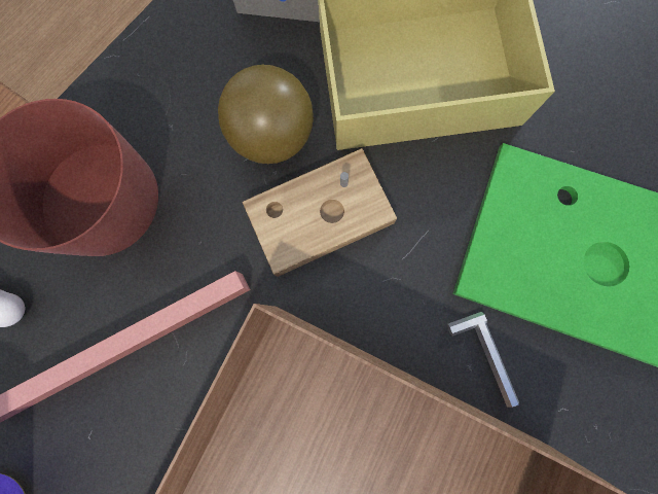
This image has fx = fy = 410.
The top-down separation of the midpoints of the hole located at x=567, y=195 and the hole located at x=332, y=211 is 174 mm.
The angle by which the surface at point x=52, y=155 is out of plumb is 6°.
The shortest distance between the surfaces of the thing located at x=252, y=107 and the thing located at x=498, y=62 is 15 mm.
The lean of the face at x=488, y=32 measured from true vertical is 90°.
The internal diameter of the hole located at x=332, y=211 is 18 mm.
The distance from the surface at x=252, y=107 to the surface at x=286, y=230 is 86 mm.
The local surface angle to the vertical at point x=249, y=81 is 74°.
